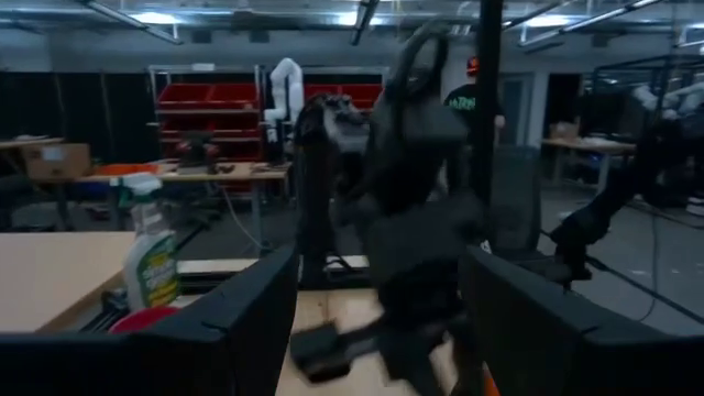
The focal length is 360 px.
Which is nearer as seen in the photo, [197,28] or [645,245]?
[645,245]

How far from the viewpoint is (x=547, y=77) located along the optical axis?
16.170 feet

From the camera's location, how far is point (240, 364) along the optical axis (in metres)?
0.062

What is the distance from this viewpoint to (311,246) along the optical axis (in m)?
0.764

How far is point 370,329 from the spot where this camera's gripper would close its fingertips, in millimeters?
134

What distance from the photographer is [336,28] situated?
474.7 cm

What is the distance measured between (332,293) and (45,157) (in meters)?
3.114

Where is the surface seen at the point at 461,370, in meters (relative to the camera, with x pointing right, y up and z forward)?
(0.067, -0.106, 0.223)

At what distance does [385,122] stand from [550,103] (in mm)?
5641

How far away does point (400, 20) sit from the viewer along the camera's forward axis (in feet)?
15.522

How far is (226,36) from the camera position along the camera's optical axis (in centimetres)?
463.8

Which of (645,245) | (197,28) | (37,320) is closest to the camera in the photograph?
(37,320)

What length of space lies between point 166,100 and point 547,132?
16.808 ft

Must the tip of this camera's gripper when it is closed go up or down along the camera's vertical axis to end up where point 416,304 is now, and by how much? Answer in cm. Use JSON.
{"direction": "down", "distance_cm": 4.6}

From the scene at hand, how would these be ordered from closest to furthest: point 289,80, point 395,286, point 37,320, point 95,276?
point 395,286 → point 37,320 → point 95,276 → point 289,80

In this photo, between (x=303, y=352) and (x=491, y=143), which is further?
(x=491, y=143)

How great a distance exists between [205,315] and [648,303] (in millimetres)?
3225

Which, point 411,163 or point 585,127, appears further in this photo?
point 585,127

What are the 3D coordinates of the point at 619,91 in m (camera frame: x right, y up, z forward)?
(3.727, 1.545, 4.944)

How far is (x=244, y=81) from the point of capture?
4604 mm

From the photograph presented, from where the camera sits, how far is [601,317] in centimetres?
6.4

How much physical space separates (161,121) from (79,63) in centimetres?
134.1

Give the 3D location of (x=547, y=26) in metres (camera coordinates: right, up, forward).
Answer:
(2.594, 2.354, 4.743)

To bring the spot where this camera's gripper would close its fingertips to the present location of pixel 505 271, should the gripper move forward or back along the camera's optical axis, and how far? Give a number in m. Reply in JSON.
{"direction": "back", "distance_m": 0.023}

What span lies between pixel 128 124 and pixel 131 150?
1.013 feet

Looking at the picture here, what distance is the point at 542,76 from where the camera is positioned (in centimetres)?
492.2

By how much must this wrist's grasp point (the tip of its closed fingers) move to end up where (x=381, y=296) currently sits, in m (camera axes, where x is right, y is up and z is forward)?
(0.007, -0.042, 0.120)
